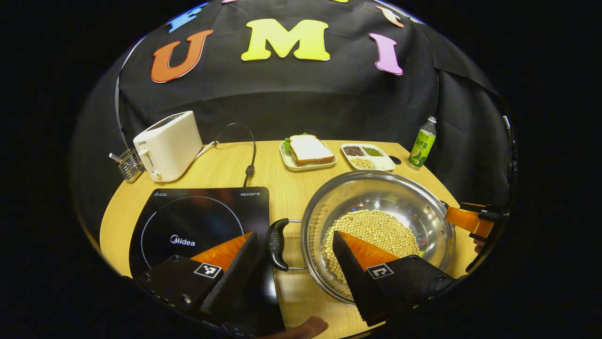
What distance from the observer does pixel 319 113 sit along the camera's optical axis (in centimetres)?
56.8

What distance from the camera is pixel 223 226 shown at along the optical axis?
18.5 cm

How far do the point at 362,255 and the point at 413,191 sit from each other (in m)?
0.221

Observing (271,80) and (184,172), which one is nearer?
(184,172)

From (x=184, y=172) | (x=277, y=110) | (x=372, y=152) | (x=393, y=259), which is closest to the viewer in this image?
(x=393, y=259)

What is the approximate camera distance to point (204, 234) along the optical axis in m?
0.167

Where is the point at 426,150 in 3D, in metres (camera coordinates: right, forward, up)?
(0.405, 0.348, 0.079)

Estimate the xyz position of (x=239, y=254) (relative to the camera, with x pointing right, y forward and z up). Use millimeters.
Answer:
(-47, 93, -73)

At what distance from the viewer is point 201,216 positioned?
193 millimetres

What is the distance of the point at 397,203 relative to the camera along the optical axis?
0.248 meters

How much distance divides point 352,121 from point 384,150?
0.677 feet

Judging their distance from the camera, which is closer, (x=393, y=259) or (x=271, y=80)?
(x=393, y=259)

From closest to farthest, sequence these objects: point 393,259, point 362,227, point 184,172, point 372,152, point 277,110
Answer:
point 393,259 → point 362,227 → point 184,172 → point 372,152 → point 277,110

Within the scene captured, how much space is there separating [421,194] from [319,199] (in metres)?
0.209

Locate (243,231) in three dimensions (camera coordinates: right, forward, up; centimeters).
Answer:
(-7.8, 18.3, -9.3)

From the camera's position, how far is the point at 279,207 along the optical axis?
28.2cm

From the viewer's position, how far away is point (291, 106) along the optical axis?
1.774 feet

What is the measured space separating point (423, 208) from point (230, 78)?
740 mm

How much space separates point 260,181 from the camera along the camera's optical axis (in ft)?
1.131

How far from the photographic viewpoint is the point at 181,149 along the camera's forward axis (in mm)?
327

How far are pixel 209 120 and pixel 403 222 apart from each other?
74.2cm

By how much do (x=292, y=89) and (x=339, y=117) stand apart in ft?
0.777

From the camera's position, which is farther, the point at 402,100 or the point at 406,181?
the point at 402,100
